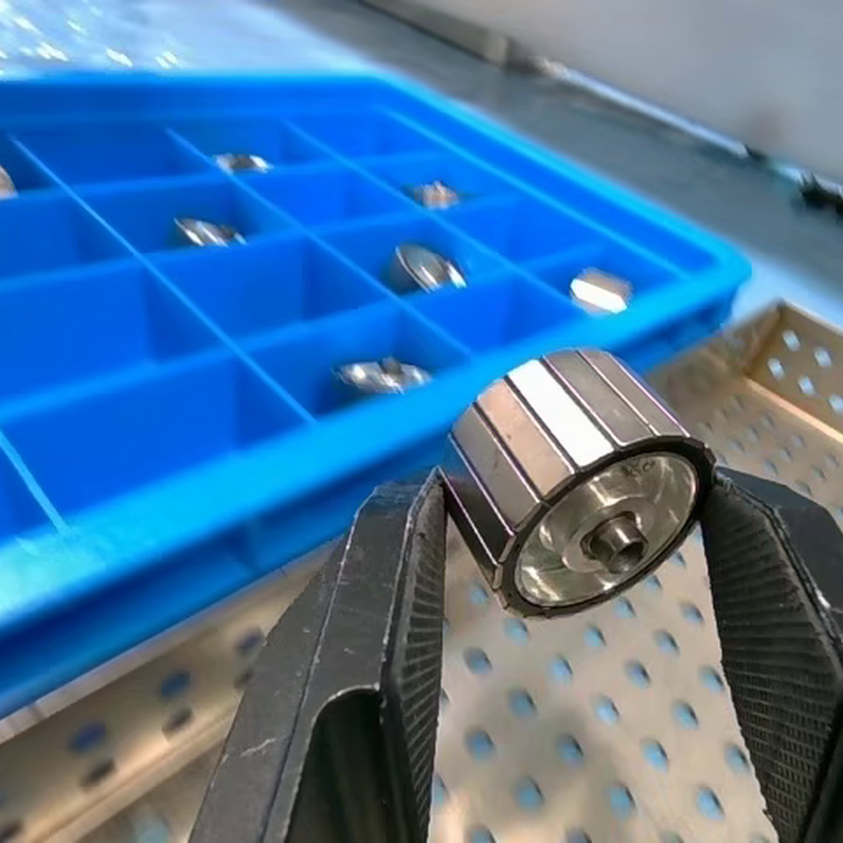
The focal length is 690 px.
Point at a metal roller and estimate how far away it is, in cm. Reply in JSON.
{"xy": [578, 482], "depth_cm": 8.6}
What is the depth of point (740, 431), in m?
0.267
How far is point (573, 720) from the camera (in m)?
0.157
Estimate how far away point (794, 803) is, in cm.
6.7
